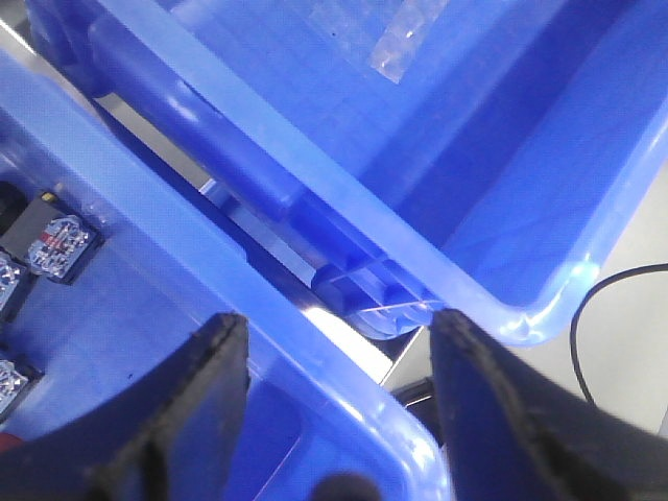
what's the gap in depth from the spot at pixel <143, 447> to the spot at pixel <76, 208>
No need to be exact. Approximately 22 cm
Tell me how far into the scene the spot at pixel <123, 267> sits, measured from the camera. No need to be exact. Approximately 32 cm
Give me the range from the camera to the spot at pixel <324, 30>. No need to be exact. Approximately 41 cm
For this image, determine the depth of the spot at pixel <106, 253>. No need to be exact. Approximately 32 cm
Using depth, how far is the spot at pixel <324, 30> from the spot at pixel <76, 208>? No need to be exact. Approximately 23 cm
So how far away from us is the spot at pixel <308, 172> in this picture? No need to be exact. Approximately 20 cm
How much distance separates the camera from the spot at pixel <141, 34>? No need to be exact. Approximately 19 cm
